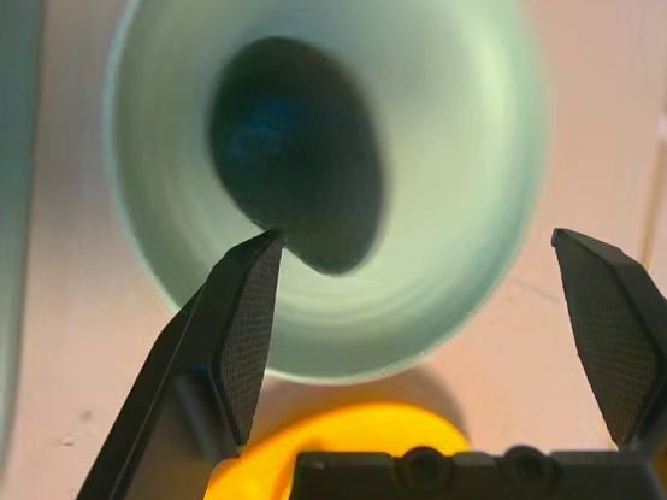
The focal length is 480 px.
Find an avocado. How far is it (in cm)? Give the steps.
Position in the image: (296, 151)
Opposite edges: (229, 62), (374, 242)
Apparent size = sqrt((374 - 229)^2 + (242 - 62)^2) = 231 px
True size: about 9.4 cm
Depth = focal length * true size / apparent size = 480 * 9.4 / 231 = 19.5 cm
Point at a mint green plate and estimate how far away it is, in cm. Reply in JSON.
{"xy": [480, 158], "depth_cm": 23.0}
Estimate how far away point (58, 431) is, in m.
0.161
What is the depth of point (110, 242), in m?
0.158
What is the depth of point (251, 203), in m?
0.180
